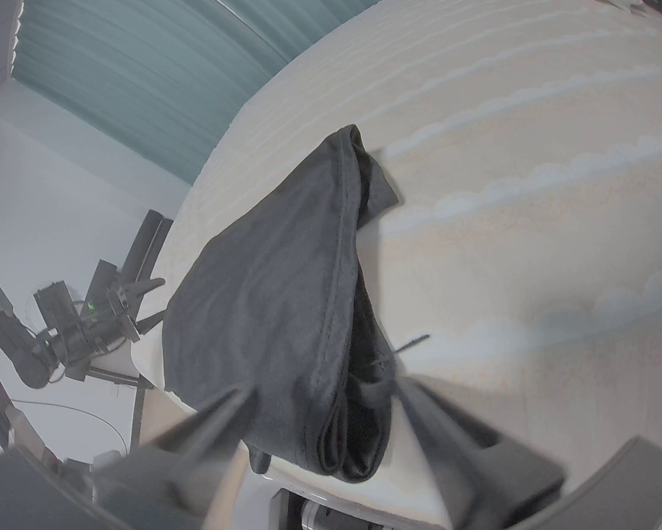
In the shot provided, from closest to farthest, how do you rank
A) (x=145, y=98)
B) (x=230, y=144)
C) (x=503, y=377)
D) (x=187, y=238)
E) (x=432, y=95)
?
(x=503, y=377) < (x=432, y=95) < (x=187, y=238) < (x=230, y=144) < (x=145, y=98)

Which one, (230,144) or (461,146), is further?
(230,144)

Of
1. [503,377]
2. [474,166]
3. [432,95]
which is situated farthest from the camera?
[432,95]

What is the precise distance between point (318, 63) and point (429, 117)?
542 millimetres

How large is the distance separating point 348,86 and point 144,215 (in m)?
2.446

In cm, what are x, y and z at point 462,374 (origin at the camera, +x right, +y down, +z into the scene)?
(5.6, 4.5, 8.0)

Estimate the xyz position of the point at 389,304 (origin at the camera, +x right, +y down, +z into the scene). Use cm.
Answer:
(3.1, 2.1, 11.5)

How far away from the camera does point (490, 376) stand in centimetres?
7.4

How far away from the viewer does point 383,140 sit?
0.178m

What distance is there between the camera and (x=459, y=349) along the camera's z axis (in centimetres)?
8.6

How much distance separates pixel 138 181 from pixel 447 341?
256.4 centimetres

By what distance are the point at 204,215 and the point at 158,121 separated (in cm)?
189.9

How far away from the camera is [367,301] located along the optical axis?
4.94 inches

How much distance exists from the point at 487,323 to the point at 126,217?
286.2cm

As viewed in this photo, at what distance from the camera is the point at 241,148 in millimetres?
495

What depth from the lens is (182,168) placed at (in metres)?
1.910

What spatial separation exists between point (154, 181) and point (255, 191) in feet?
7.533

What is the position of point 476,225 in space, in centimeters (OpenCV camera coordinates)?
(7.5, -2.0, 10.4)

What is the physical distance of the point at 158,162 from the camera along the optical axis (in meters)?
1.783

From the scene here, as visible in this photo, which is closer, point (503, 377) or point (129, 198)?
point (503, 377)

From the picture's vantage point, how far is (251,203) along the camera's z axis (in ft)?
0.961

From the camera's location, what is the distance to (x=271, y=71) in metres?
1.182
